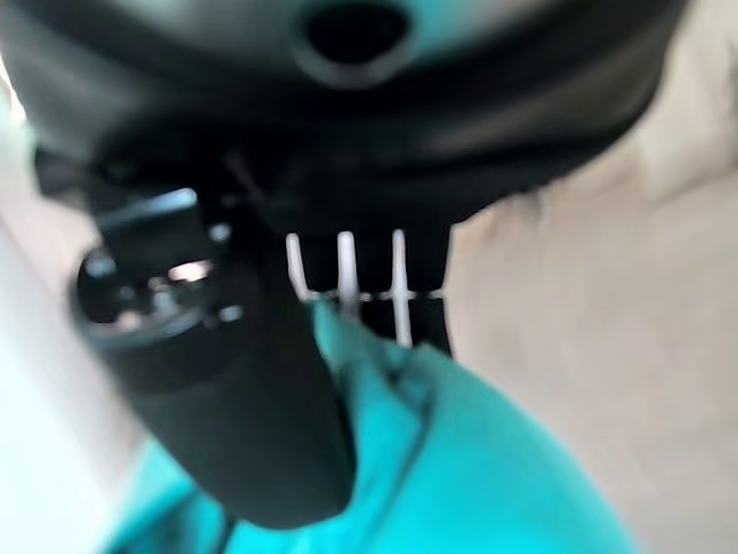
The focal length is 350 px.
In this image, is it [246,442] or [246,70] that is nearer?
[246,70]

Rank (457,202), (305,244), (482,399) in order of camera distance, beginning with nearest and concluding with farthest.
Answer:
(457,202), (482,399), (305,244)

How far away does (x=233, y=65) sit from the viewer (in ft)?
0.137

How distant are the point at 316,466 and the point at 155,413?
3.3 centimetres

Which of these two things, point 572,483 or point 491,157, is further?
point 572,483

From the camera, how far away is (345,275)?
167mm

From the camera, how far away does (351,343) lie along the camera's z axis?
0.098 meters

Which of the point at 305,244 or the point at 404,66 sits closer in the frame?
the point at 404,66

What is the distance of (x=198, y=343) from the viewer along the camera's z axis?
2.27 inches

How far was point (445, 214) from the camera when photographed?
7.3 cm

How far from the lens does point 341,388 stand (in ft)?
0.297

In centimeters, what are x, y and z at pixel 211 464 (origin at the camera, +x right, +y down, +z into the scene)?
(-3.1, 3.5, 6.9)

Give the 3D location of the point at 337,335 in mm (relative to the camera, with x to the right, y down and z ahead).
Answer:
(-9, 13, 100)

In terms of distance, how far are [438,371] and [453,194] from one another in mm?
55

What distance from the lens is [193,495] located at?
94 mm

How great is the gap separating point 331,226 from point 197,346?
0.031m

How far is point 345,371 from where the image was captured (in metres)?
0.092

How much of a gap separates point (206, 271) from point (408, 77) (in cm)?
4.2

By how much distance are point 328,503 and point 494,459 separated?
1.60 inches

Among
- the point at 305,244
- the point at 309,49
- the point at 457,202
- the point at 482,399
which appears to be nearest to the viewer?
the point at 309,49

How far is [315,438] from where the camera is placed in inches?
2.88

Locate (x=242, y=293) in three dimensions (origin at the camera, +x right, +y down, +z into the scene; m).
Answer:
(-0.021, 0.001, 0.058)
